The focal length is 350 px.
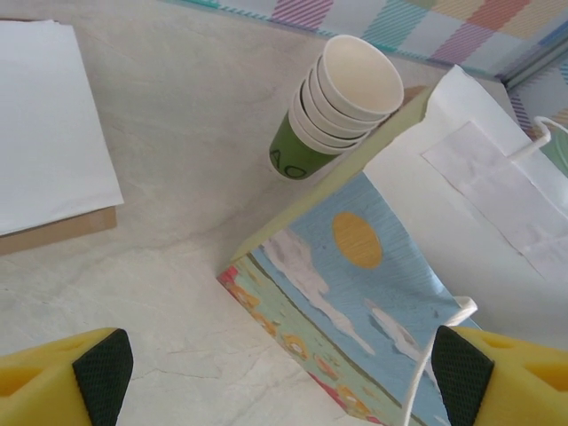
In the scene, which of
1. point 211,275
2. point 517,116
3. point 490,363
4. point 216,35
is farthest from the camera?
point 517,116

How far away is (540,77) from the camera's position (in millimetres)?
763

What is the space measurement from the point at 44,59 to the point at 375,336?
36.9 cm

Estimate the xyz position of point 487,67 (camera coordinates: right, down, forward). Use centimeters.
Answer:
(46.3, -32.6, 76.5)

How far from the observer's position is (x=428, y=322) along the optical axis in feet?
0.518

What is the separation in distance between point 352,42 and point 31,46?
30.0 centimetres

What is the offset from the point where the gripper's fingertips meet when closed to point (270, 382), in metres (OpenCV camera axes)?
(-0.010, 0.139, 0.264)

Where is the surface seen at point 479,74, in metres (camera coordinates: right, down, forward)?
(0.450, -0.314, 0.773)

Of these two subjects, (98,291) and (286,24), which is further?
(286,24)

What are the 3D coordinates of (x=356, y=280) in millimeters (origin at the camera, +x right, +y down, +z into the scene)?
(41, 35, 185)

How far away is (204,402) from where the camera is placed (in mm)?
328

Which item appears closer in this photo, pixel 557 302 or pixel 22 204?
pixel 557 302

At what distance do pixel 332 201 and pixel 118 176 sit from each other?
0.289 metres

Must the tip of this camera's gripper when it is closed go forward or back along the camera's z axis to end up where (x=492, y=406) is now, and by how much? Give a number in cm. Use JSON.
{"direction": "back", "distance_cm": 2.3}

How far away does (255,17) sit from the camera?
55.5 cm

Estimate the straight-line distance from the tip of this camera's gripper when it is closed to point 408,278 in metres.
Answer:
0.082

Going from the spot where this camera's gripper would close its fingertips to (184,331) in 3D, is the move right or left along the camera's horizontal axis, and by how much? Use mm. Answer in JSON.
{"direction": "left", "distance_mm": 94}

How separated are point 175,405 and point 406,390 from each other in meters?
0.209

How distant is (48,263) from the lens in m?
0.319

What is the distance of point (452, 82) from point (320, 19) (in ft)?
1.530

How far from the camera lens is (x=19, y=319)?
296 millimetres

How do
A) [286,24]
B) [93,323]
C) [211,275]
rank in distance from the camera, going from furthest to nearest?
[286,24], [211,275], [93,323]

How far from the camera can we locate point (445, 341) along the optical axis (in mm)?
87

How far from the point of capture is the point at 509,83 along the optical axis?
2.619ft

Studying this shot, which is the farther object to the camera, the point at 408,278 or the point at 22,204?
the point at 22,204

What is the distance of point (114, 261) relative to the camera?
34.1cm

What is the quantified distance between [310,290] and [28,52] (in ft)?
1.084
